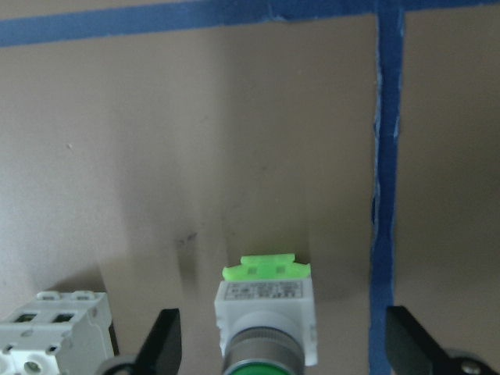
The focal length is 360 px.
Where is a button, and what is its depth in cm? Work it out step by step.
Pixel: (266, 320)
Edge pixels: (215, 318), (314, 313)
Apparent span = √((314 - 215)² + (318 - 313)²) = 99 px
Real span ≈ 3.6 cm
Distance = focal length × real span / apparent span = 360 × 3.6 / 99 = 13.1 cm
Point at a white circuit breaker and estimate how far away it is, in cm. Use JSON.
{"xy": [55, 332], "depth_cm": 14.7}
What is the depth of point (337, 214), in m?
0.154
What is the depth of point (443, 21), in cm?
12.9
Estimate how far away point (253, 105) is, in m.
0.143
